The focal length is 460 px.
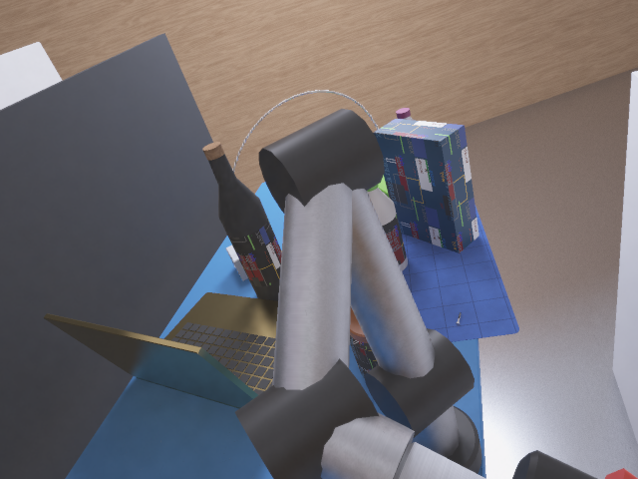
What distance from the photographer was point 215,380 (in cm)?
57.5

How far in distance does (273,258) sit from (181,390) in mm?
259

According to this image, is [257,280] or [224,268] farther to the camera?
[224,268]

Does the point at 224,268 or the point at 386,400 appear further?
the point at 224,268

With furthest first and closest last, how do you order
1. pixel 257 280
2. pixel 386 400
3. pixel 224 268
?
pixel 224 268, pixel 257 280, pixel 386 400

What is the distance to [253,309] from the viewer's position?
833 millimetres

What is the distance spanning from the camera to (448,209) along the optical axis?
76.8 cm

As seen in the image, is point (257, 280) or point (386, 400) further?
point (257, 280)

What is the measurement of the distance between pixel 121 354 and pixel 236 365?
17.0 cm

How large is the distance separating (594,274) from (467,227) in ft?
4.302

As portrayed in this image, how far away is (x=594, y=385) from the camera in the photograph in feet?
4.705

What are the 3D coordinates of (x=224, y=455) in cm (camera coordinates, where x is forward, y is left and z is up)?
(61.2, 12.5, -28.6)

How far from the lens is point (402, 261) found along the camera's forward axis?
0.810 meters

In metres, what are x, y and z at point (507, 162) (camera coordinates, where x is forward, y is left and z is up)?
(2.718, -1.119, 0.458)

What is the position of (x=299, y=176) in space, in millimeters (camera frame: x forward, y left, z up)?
(350, 15, 48)

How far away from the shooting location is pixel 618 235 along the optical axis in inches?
76.66

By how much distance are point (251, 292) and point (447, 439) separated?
20.15 inches

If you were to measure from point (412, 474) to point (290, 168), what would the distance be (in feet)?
0.738

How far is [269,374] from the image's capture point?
68.9 centimetres

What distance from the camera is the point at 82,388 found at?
0.822 m

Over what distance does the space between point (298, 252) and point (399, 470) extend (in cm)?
16.1

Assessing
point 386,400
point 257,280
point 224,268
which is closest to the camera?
point 386,400

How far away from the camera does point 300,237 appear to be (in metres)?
0.351
